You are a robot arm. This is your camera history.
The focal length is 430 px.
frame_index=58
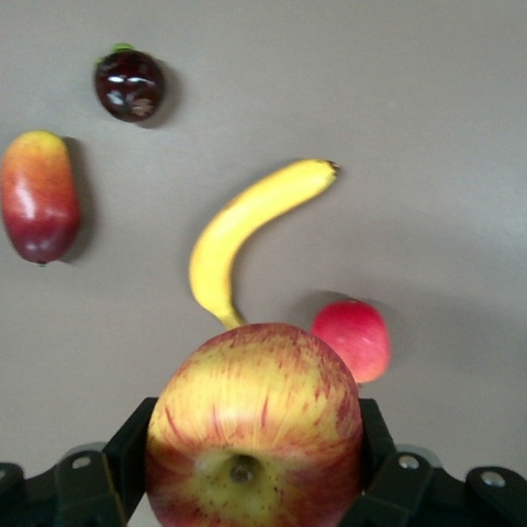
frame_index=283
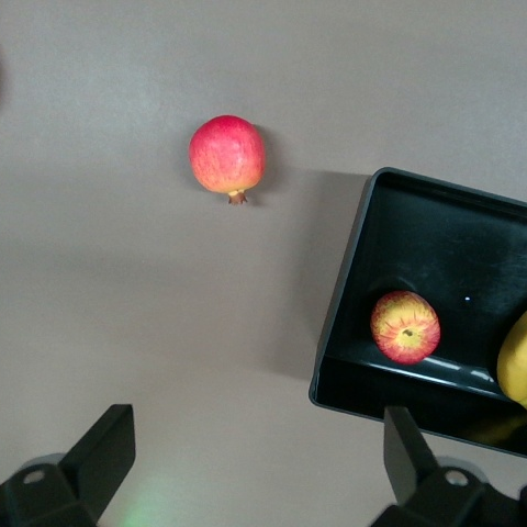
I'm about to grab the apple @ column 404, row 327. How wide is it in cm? Around 7.7 cm.
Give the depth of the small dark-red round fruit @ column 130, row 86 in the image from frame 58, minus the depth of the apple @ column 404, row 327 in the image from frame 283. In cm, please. -7.8 cm.
